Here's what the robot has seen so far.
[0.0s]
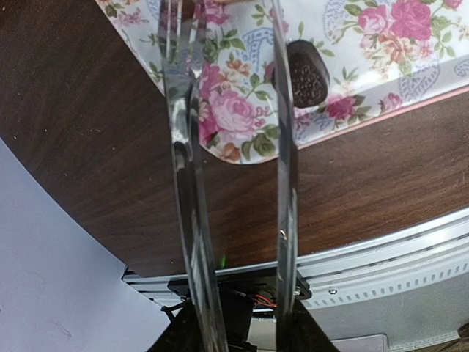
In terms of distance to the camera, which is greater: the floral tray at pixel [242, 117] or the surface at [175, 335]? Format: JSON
{"result": "floral tray at pixel [242, 117]"}
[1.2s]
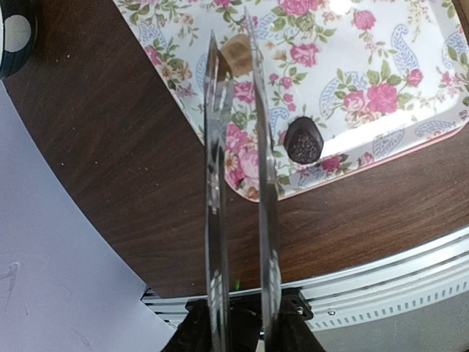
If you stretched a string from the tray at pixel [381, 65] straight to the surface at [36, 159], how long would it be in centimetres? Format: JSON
{"result_cm": 45.6}
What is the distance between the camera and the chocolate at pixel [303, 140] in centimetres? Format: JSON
{"result_cm": 16.9}
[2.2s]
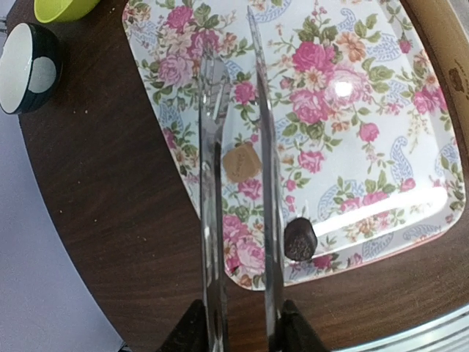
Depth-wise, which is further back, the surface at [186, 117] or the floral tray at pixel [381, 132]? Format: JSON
{"result": "surface at [186, 117]"}
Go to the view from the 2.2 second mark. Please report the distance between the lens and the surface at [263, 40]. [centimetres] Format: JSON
{"result_cm": 16.8}
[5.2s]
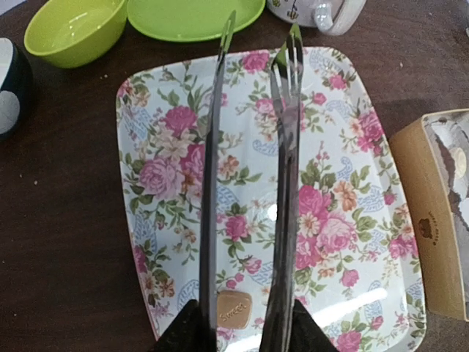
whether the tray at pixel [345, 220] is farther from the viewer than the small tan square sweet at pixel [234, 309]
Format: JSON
{"result": true}
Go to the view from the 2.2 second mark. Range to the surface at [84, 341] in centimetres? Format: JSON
{"result_cm": 30.4}
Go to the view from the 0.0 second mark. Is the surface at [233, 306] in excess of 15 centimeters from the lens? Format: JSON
{"result": true}
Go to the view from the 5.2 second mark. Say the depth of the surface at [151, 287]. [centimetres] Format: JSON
{"result_cm": 15.1}
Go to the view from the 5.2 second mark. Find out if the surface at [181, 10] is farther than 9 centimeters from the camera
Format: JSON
{"result": true}
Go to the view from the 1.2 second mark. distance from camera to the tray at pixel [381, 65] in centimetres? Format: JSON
{"result_cm": 14.0}
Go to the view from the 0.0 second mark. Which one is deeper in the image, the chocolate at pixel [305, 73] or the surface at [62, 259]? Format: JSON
{"result": "surface at [62, 259]"}
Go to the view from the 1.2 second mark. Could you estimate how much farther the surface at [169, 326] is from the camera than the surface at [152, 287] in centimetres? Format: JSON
{"result_cm": 7.5}
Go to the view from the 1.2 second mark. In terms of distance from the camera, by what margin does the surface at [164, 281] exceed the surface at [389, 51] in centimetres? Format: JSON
{"result_cm": 22.6}
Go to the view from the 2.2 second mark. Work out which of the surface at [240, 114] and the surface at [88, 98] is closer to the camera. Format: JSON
{"result": "surface at [240, 114]"}
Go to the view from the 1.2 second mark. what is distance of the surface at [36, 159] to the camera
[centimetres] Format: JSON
{"result_cm": 30.0}
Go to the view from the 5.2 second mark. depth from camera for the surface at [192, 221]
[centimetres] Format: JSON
{"result_cm": 17.3}
